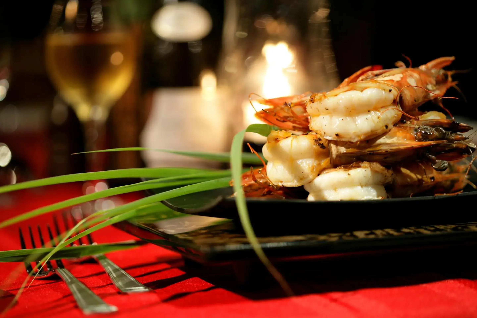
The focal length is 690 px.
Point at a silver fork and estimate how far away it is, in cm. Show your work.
Location: (69, 280)
Edge pixels: (18, 230), (109, 312)
Size in the image = sqrt((109 - 18)^2 + (312 - 230)^2) = 122 px
Real size: about 9.0 cm
Distance = focal length * real size / size in the image = 690 * 9.0 / 122 = 50.9 cm
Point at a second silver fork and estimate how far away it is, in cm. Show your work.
Location: (111, 267)
Edge pixels: (62, 214), (137, 292)
Size in the image = sqrt((137 - 62)^2 + (292 - 214)^2) = 108 px
Real size: about 8.6 cm
Distance = focal length * real size / size in the image = 690 * 8.6 / 108 = 54.9 cm
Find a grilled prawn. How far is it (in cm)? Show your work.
Location: (377, 100)
Edge pixels: (309, 126), (451, 73)
Size in the image = sqrt((451 - 309)^2 + (126 - 73)^2) = 152 px
Real size: about 13.0 cm
Distance = focal length * real size / size in the image = 690 * 13.0 / 152 = 59.0 cm
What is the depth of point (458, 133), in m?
0.616
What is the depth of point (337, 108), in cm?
59.0
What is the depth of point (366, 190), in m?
0.589
